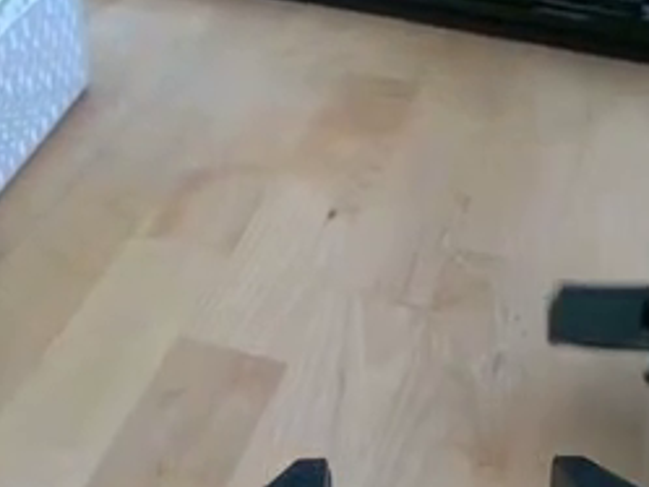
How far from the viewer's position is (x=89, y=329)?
1.150 feet

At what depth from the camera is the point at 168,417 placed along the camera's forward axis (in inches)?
12.47

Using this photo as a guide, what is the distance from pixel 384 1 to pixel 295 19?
2.20 inches

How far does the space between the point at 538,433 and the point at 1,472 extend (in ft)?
0.645

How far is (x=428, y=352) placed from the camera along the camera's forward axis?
339 mm

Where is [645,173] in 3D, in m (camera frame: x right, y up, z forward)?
(0.163, 0.035, 0.428)

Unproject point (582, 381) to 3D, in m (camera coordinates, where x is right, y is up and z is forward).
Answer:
(0.103, -0.055, 0.328)

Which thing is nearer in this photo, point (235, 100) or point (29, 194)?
point (29, 194)

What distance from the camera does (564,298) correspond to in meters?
0.282

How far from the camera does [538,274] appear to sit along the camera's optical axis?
1.224ft

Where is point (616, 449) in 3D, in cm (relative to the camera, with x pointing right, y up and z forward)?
(10.9, -7.6, 30.3)

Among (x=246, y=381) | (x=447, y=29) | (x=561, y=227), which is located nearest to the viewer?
(x=246, y=381)

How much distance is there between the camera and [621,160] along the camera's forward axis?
1.428 ft

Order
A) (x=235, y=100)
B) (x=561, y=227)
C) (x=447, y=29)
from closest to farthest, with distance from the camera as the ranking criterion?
(x=561, y=227)
(x=235, y=100)
(x=447, y=29)

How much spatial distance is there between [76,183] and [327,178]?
0.122 meters

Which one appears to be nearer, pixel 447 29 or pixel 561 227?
pixel 561 227

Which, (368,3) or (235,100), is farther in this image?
(368,3)

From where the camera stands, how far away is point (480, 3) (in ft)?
1.711

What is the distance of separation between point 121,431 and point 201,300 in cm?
7.1

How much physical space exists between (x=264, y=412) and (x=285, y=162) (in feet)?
0.513

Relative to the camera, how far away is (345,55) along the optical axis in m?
0.509

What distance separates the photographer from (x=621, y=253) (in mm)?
383

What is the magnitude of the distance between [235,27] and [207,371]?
271 millimetres
